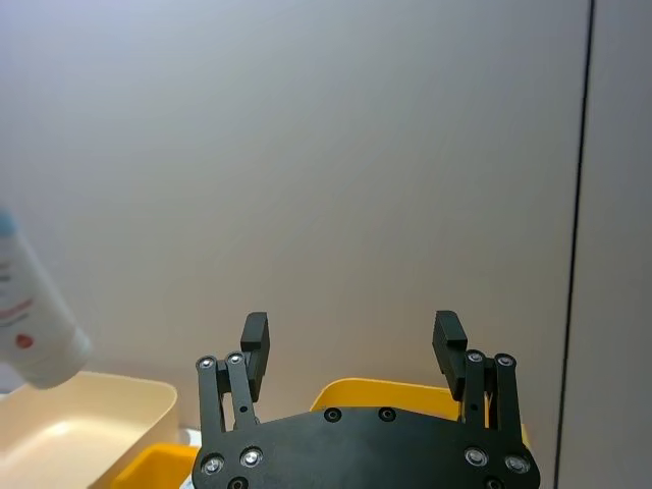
Prompt: Say the depth of the spot at 78,295.
Response: 58.2cm.

Prompt: At what distance from the camera does the spot at 124,368 appear?
Response: 58.7cm.

Prompt: i need the depth for the spot at 266,204
Response: 45.8cm.

Prompt: The spot at 469,116 from the spot at 358,221, distance?
Response: 14.9cm.

Prompt: How far is the spot at 10,283 located from the spot at 78,295?
Response: 36.8cm.

Prompt: Is the separation between the spot at 10,283 and the camera under 52cm? (yes/no)
Response: Yes.

Prompt: how far is it the spot at 124,368 to the spot at 399,198
Response: 47.4cm.

Prompt: I'm checking: the spot at 469,116 further than 20cm from the camera? (yes/no)
Response: Yes.

